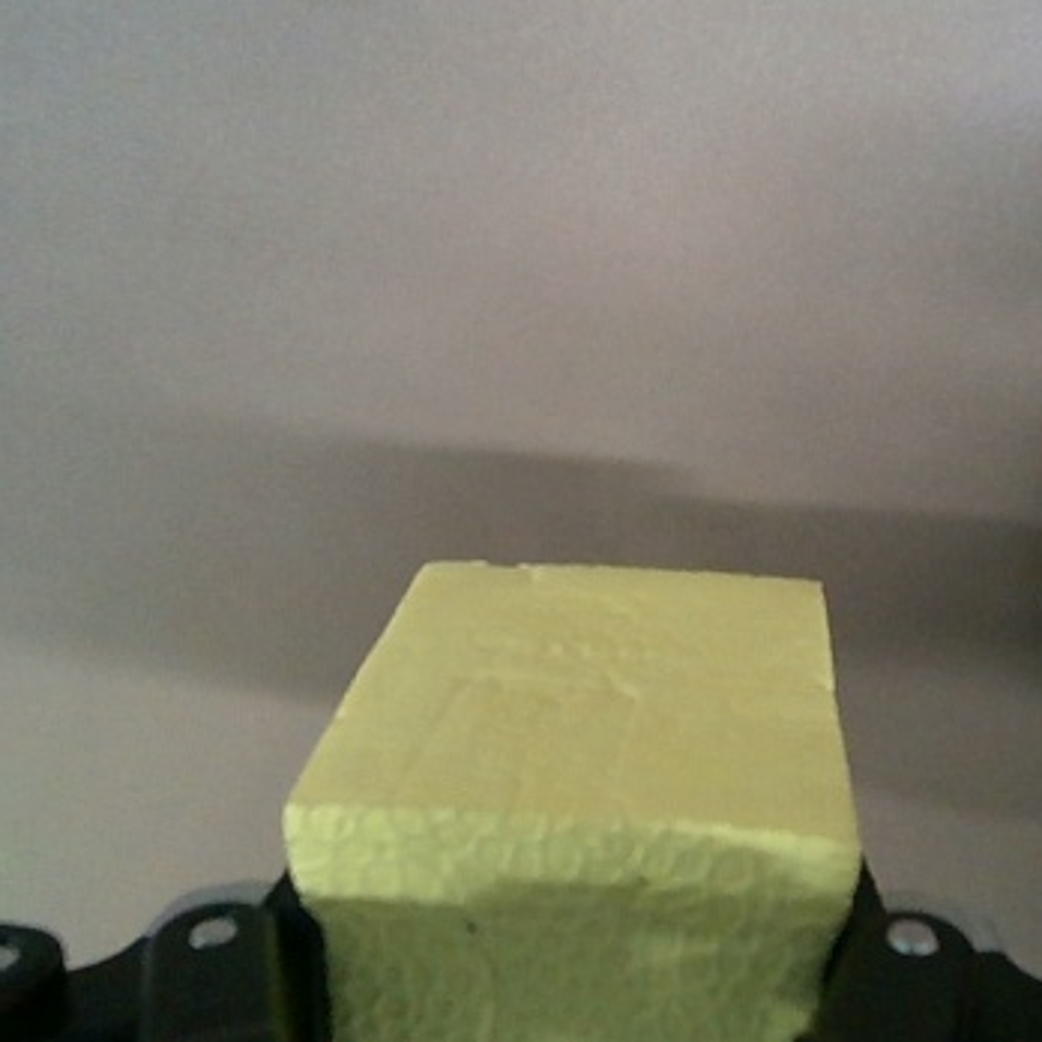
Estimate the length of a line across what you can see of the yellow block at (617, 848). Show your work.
True size ~ 5.7 cm
Edges: (288, 848), (857, 848)
Size in pixels = 857 - 288 = 569 px
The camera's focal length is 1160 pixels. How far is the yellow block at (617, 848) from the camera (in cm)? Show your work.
Depth = focal length * true size / size in pixels = 1160 * 5.7 / 569 = 11.6 cm
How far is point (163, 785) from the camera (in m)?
0.27
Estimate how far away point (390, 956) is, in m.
0.12
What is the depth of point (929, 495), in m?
0.22
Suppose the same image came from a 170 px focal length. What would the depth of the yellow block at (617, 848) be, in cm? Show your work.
Depth = focal length * true size / size in pixels = 170 * 5.7 / 569 = 1.7 cm
